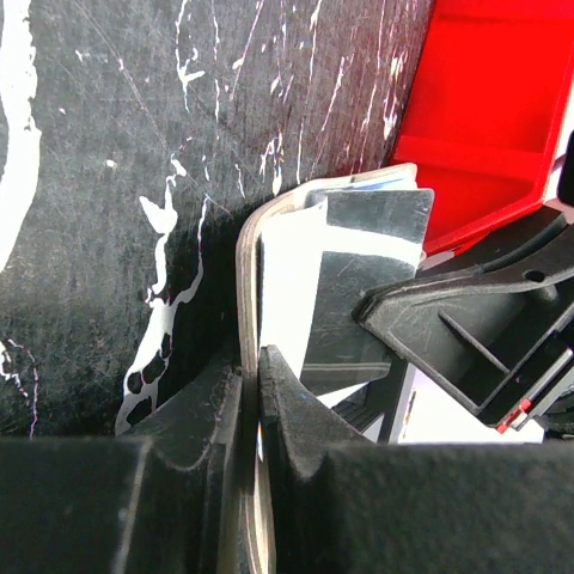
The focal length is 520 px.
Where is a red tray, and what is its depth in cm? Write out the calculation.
Position in the image: (501, 48)
Endpoints: (409, 100), (558, 138)
Size in pixels = √((558 - 409)² + (138 - 100)²) = 154 px
Real size ≈ 7.8 cm
Distance = focal length · real size / size in pixels = 520 · 7.8 / 154 = 26.3 cm
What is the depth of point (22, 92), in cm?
7.0
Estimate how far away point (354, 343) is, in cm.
20.8
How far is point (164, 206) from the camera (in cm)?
10.5
